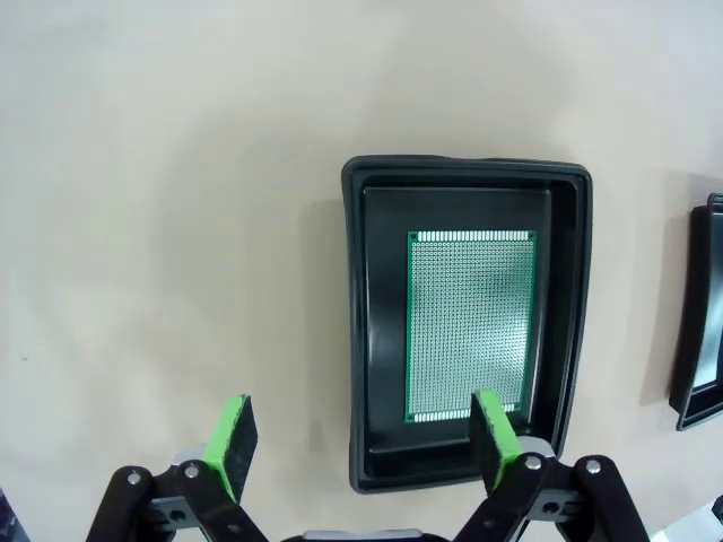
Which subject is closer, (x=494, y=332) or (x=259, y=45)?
(x=259, y=45)

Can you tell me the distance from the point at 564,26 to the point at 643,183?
0.121 metres

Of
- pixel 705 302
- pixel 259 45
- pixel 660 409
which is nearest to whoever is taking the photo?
pixel 259 45

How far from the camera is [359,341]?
20.4 cm

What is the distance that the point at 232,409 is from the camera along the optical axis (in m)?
0.130

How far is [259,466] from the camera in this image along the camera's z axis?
24.8cm

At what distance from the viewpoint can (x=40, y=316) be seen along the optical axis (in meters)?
0.216

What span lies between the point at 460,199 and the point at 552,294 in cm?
8.3

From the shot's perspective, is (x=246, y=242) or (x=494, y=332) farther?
(x=494, y=332)

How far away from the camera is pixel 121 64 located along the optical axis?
0.635 feet

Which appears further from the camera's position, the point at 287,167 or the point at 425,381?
the point at 425,381

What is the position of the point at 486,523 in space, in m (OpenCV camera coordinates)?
(0.028, 0.056, 0.077)

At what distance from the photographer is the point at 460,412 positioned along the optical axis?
250 mm

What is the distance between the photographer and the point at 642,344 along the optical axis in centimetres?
25.7

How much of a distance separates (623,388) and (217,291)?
0.299m

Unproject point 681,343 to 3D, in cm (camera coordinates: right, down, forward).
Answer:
(26.0, 5.5, 25.5)

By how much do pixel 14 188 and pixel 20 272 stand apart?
0.192 feet

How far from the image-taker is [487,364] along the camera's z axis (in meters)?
0.245

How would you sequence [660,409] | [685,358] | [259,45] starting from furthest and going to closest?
[660,409]
[685,358]
[259,45]

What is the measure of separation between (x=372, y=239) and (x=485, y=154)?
0.273 ft

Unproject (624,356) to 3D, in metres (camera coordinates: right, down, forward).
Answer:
(0.196, 0.060, 0.257)

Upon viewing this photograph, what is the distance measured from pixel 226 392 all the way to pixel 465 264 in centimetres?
16.4

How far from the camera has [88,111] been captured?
196mm
